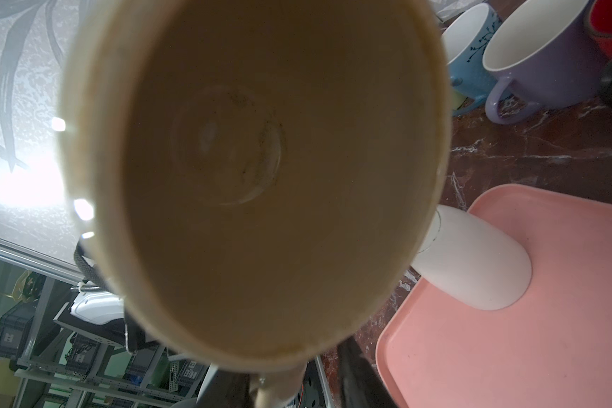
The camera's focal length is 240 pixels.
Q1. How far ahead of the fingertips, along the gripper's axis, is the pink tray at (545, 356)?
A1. 0.063 metres

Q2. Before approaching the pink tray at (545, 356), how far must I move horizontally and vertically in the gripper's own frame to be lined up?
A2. 0.208 metres right / 0.103 metres down

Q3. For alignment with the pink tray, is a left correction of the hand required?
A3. No

